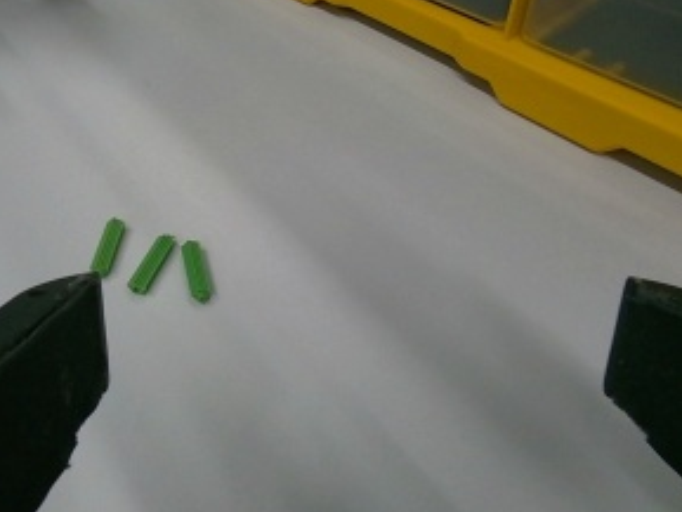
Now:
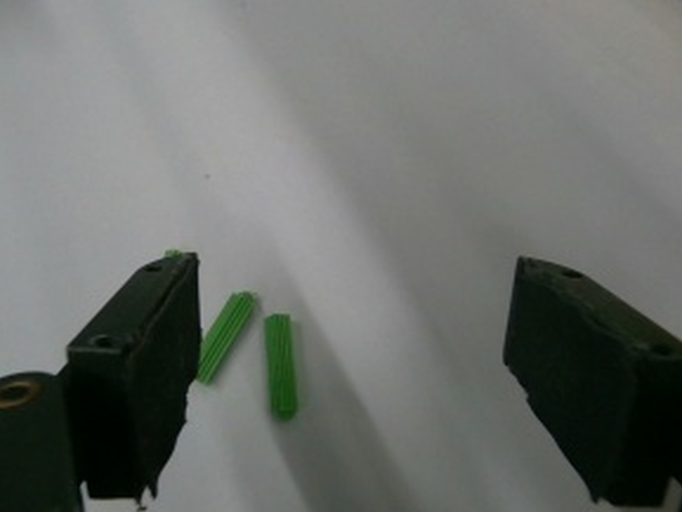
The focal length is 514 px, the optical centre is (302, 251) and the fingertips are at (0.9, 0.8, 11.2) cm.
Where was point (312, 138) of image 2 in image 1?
[207, 151]
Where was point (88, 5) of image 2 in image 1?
[34, 92]
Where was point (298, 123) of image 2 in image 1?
[196, 144]
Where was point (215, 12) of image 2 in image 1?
[130, 91]
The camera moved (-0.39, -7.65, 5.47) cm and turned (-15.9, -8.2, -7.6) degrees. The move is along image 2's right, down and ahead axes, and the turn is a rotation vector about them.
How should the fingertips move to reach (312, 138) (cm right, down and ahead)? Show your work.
Match in image 1: (207, 151)
Lens distortion: small
Without the rotation = (207, 151) rotated by (15.9, 8.2, 7.6) degrees = (301, -15)
Shift in y = -15 − 138 = -153 px
Pixels from centre = -15 − 251 = -266 px
Depth = (focal length × move down − pixels from centre × move ahead) ÷ shift = (514 × (-7.65) − (-266) × 5.47) ÷ (-153) = (-3932.1 − (-1455.02)) ÷ (-153) = -2477.08 ÷ (-153) = 16.2 cm
Right of the camera = (x − centre x) × depth ÷ focal length = (312 − 302) × 16.2 ÷ 514 = 0.3 cm
Down from the camera = (y − centre y) × depth ÷ focal length = (138 − 251) × 16.2 ÷ 514 = -3.6 cm
Offset = (right, down, depth) − fingertips = (0.3, -3.6, 16.2) − (0.9, 0.8, 11.2) = (-0.6, -4.4, 5.0) cm
Between the fingers? no
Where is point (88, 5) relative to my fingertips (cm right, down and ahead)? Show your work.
Match in image 1: (34, 92)
Lens distortion: small
Without the rotation = (34, 92) rotated by (15.9, 8.2, 7.6) degrees = (125, -101)
Shift in y = -101 − 5 = -106 px
Pixels from centre = -101 − 251 = -352 px
Depth = (focal length × move down − pixels from centre × move ahead) ÷ shift = (514 × (-7.65) − (-352) × 5.47) ÷ (-106) = (-3932.1 − (-1925.44)) ÷ (-106) = -2006.66 ÷ (-106) = 18.9 cm
Right of the camera = (x − centre x) × depth ÷ focal length = (88 − 302) × 18.9 ÷ 514 = -7.9 cm
Down from the camera = (y − centre y) × depth ÷ focal length = (5 − 251) × 18.9 ÷ 514 = -9.0 cm
Offset = (right, down, depth) − fingertips = (-7.9, -9.0, 18.9) − (0.9, 0.8, 11.2) = (-8.8, -9.8, 7.7) cm
Between the fingers? no
